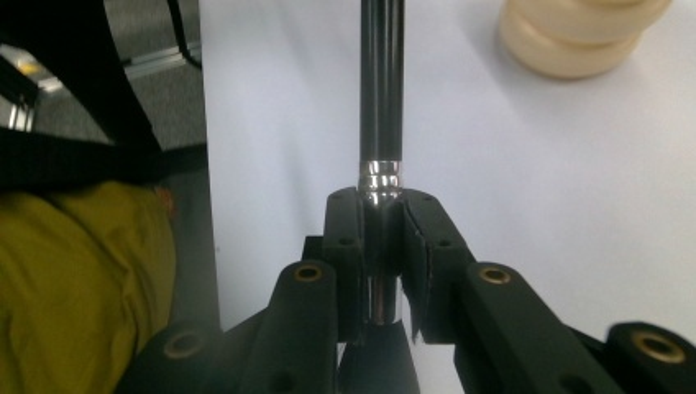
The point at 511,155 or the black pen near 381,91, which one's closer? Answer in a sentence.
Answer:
Between the black pen near 381,91 and the point at 511,155, the lens is nearest to the black pen near 381,91.
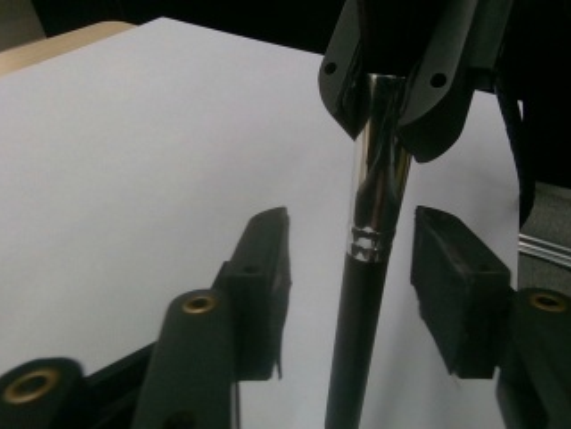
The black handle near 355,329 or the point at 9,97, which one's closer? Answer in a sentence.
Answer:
Between the point at 9,97 and the black handle near 355,329, the lens is nearest to the black handle near 355,329.
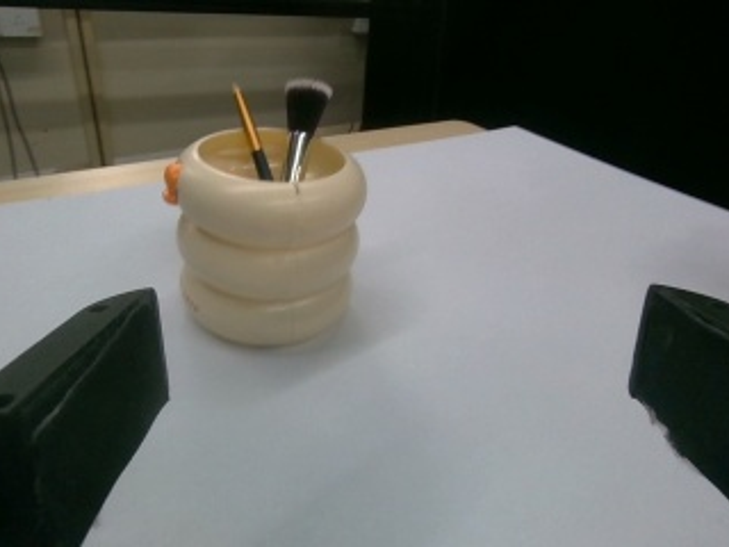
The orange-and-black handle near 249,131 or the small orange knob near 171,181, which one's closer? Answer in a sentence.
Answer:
Between the small orange knob near 171,181 and the orange-and-black handle near 249,131, the lens is nearest to the small orange knob.
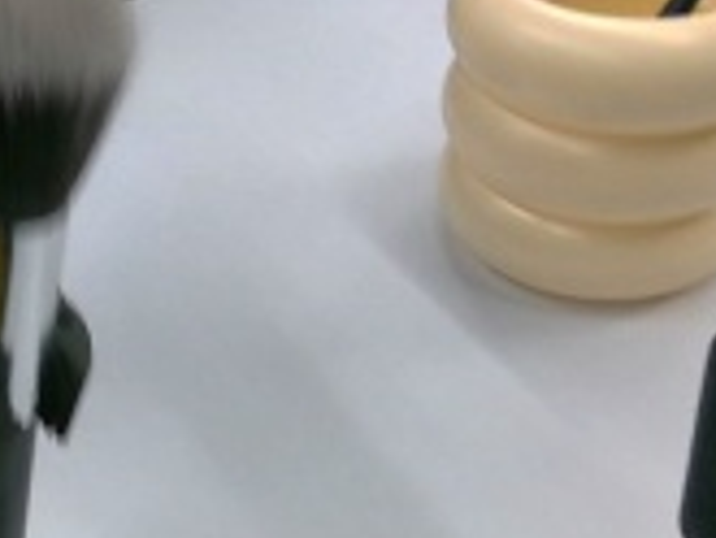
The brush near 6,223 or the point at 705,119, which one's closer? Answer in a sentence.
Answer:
Between the point at 705,119 and the brush near 6,223, the lens is nearest to the brush near 6,223.
